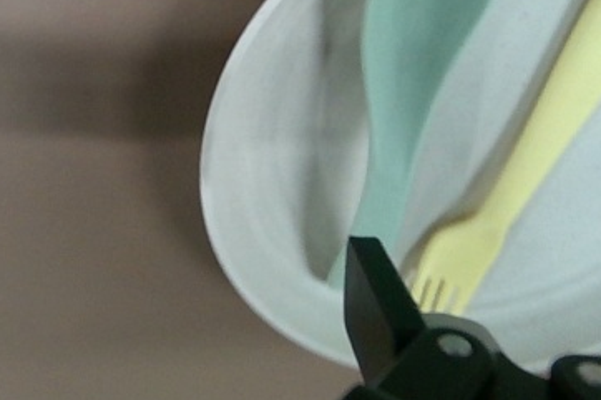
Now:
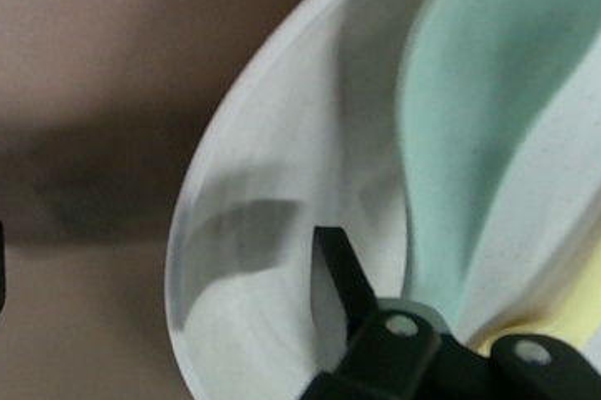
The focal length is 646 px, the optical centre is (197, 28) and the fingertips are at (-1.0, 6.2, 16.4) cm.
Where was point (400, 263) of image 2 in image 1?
[365, 157]
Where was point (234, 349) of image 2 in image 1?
[240, 209]
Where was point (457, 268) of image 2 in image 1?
[403, 162]
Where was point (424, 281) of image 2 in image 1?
[381, 169]
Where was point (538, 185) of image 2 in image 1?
[467, 111]
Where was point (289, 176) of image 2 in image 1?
[288, 98]
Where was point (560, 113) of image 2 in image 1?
[479, 57]
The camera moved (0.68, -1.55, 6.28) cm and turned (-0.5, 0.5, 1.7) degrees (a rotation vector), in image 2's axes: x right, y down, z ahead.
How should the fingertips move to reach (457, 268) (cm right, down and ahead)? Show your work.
Same point in image 1: (403, 162)
Lens distortion: small
Corrected for the turn = (403, 162) rotated by (0.5, -0.5, -1.7) degrees = (400, 150)
Disparity in y = 150 − 268 = -118 px
Pixels from centre = 150 − 28 = 122 px
Depth = (focal length × move down − pixels from centre × move ahead) ÷ disparity = (646 × (-1.55) − 122 × 6.28) ÷ (-118) = (-1001.3 − 766.16) ÷ (-118) = -1767.46 ÷ (-118) = 15.0 cm
Right of the camera = (x − centre x) × depth ÷ focal length = (457 − 197) × 15.0 ÷ 646 = 6.0 cm
Down from the camera = (y − centre y) × depth ÷ focal length = (268 − 28) × 15.0 ÷ 646 = 5.6 cm
Offset = (right, down, depth) − fingertips = (6.0, 5.6, 15.0) − (-1.0, 6.2, 16.4) = (7.0, -0.6, -1.4) cm
Between the fingers? no
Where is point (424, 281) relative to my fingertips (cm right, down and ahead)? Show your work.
Same point in image 1: (381, 169)
Lens distortion: small
Corrected for the turn = (381, 169) rotated by (0.5, -0.5, -1.7) degrees = (379, 157)
Disparity in y = 157 − 281 = -124 px
Pixels from centre = 157 − 28 = 129 px
Depth = (focal length × move down − pixels from centre × move ahead) ÷ disparity = (646 × (-1.55) − 129 × 6.28) ÷ (-124) = (-1001.3 − 810.12) ÷ (-124) = -1811.42 ÷ (-124) = 14.6 cm
Right of the camera = (x − centre x) × depth ÷ focal length = (424 − 197) × 14.6 ÷ 646 = 5.1 cm
Down from the camera = (y − centre y) × depth ÷ focal length = (281 − 28) × 14.6 ÷ 646 = 5.7 cm
Offset = (right, down, depth) − fingertips = (5.1, 5.7, 14.6) − (-1.0, 6.2, 16.4) = (6.1, -0.5, -1.8) cm
Between the fingers? no
